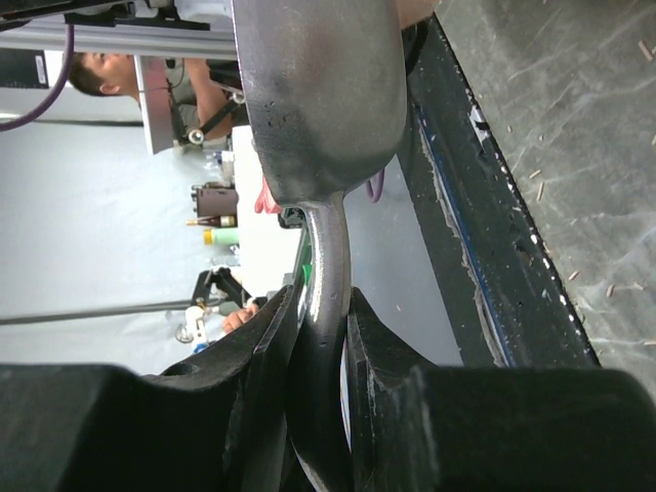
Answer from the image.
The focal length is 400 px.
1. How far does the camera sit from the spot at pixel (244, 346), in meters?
0.087
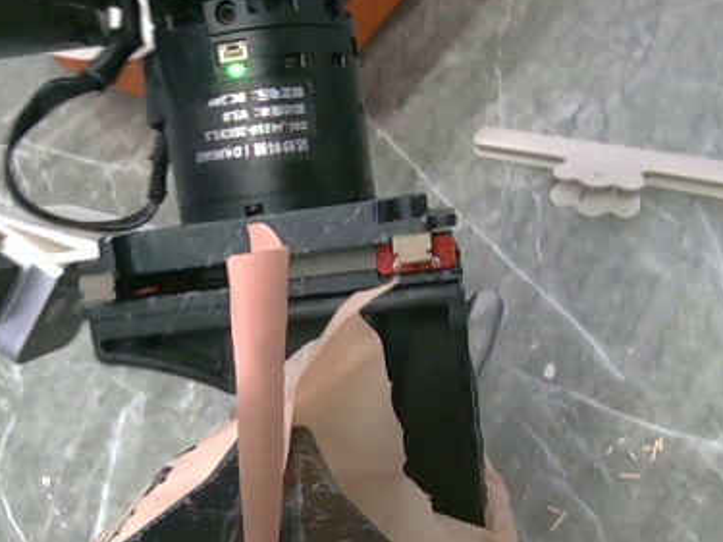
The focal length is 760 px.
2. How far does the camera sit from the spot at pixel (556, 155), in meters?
0.429
